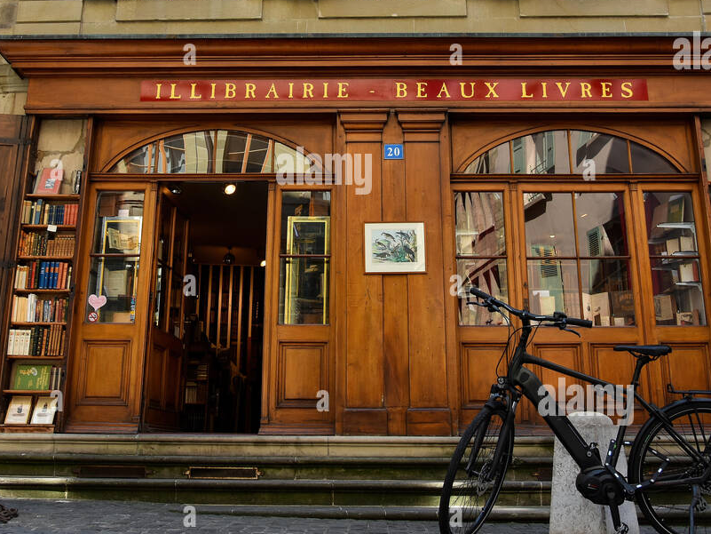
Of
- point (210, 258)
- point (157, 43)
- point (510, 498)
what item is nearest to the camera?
point (510, 498)

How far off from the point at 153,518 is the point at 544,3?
6.51 m

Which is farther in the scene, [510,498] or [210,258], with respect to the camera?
[210,258]

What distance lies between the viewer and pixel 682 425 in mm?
5052

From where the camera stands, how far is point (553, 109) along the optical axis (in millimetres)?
8621

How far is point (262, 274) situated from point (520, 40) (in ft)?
21.0

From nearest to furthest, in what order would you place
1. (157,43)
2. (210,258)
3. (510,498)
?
(510,498) → (157,43) → (210,258)

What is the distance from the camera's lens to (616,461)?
201 inches

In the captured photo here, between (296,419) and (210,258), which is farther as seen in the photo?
(210,258)

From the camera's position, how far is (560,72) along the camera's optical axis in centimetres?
872

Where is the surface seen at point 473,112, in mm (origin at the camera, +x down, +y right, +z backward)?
(-1610, 1227, -8606)

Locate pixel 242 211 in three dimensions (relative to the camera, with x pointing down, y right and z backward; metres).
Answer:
(-0.75, -1.51, -11.00)

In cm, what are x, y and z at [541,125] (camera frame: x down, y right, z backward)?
(-149, 195, -876)

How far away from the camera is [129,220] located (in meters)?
8.57

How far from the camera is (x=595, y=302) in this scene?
8372 mm

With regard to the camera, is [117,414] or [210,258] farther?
[210,258]

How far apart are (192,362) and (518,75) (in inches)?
225

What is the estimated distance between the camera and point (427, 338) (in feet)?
26.4

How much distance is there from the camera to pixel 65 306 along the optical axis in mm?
8166

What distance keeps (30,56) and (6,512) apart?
4.78 metres

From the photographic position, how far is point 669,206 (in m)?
8.68

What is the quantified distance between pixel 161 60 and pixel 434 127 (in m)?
2.94

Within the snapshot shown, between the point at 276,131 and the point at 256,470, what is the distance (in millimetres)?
3472
